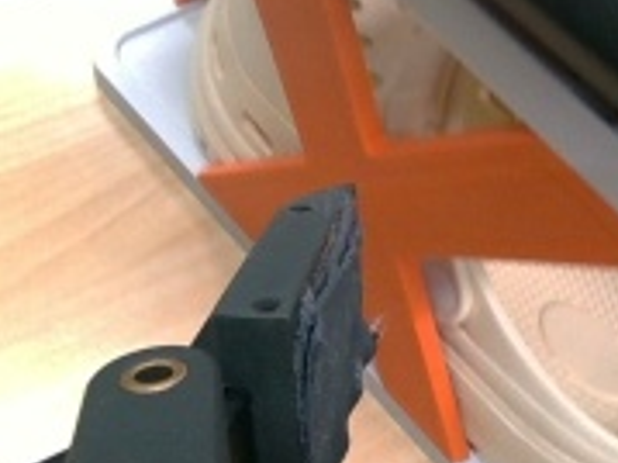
Does the surface at 91,361 or the surface at 357,146 sit farther from the camera? -> The surface at 91,361.
Does the surface at 381,309 or the surface at 302,22 sit farther from the camera? -> The surface at 381,309.
Does the surface at 226,405 or the surface at 478,395 sit farther from the camera? -> The surface at 478,395.
distance from the surface at 91,361 to the surface at 226,405 (millimetres)? -> About 208 millimetres.
Could you estimate how far the surface at 181,443 is from the camera (millimetres)? -> About 65 millimetres.
